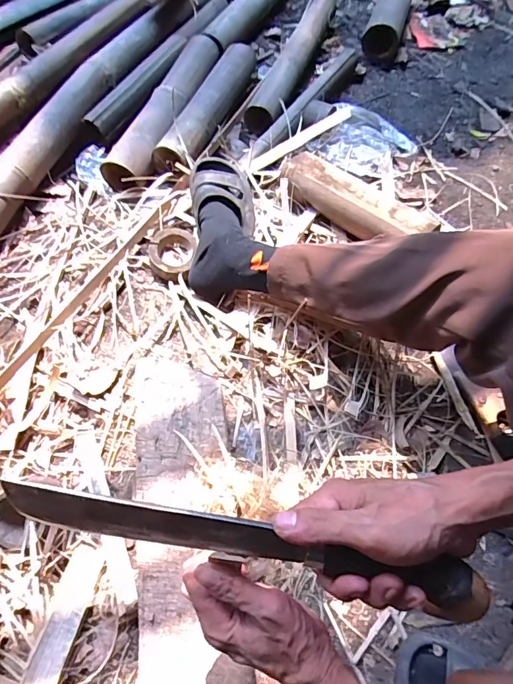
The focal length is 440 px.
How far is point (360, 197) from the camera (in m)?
0.74
